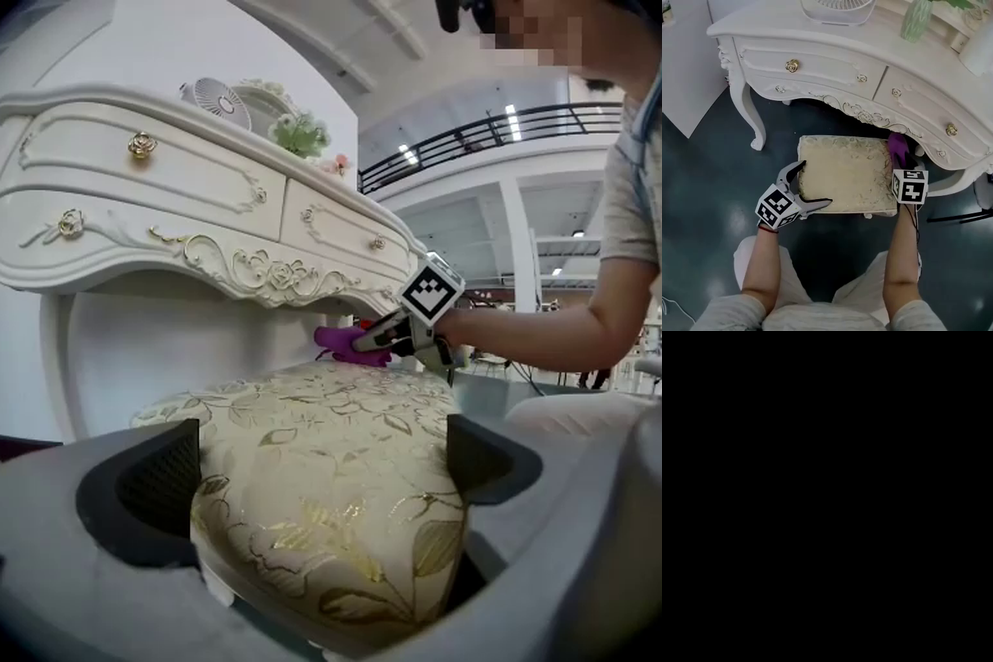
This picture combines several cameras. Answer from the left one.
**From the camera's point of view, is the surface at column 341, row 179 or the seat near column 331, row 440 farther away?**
surface at column 341, row 179

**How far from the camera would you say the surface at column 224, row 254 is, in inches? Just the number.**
8.2

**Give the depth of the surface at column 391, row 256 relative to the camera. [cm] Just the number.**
42.2

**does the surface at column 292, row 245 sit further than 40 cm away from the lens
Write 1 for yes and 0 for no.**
0

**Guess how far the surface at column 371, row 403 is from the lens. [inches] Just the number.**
6.4

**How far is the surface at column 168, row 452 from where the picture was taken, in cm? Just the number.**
6.3

